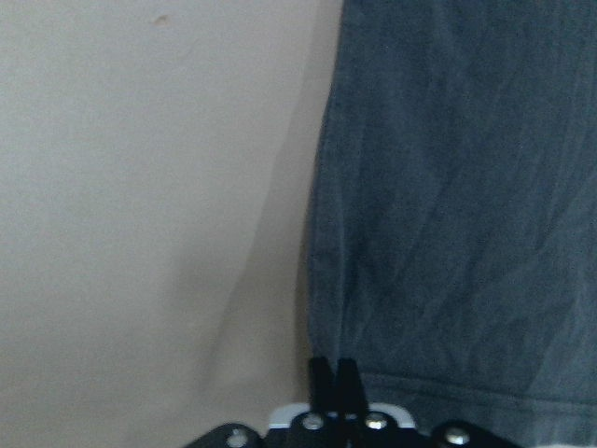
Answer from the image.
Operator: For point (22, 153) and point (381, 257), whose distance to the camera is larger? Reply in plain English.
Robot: For point (22, 153) versus point (381, 257), the deeper object is point (381, 257).
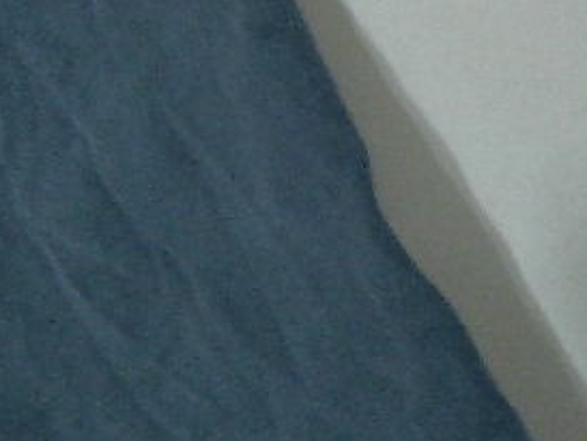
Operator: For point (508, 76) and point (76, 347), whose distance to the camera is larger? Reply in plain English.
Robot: For point (508, 76) versus point (76, 347), the deeper object is point (76, 347).
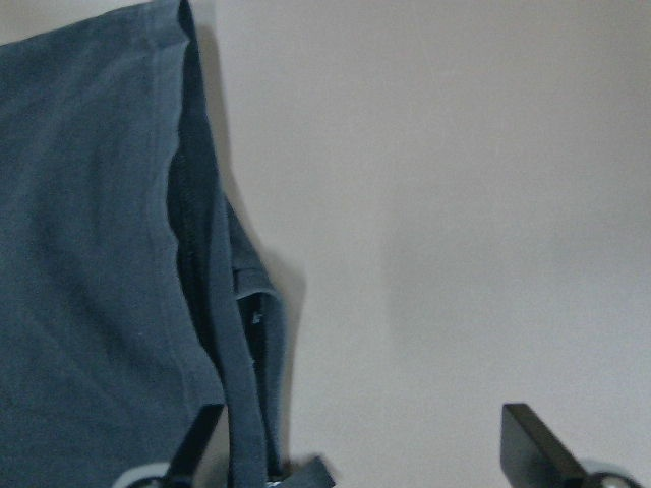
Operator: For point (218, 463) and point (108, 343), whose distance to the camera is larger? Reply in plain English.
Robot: For point (218, 463) versus point (108, 343), the deeper object is point (108, 343).
